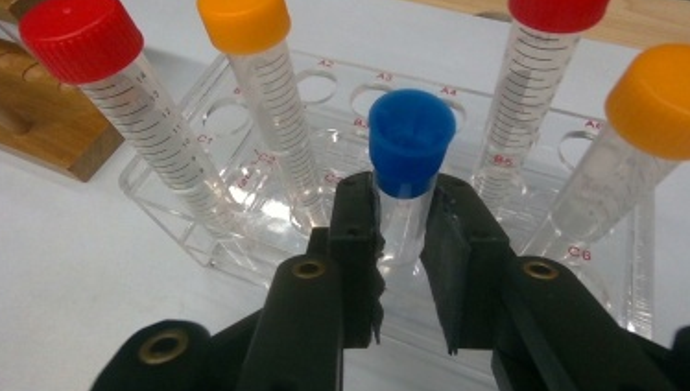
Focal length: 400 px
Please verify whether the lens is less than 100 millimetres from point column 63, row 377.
No.

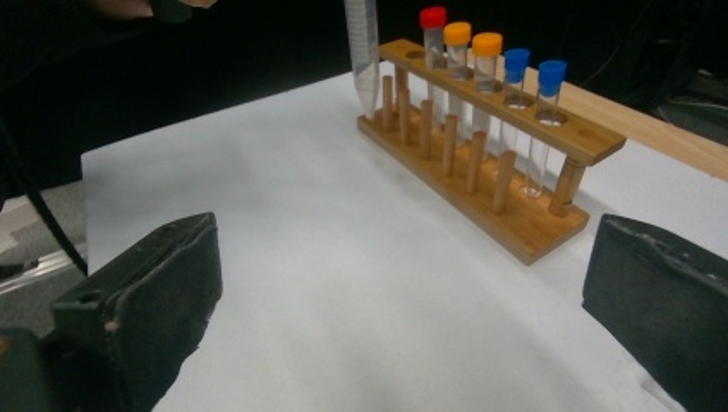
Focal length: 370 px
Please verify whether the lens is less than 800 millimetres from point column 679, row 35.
No.

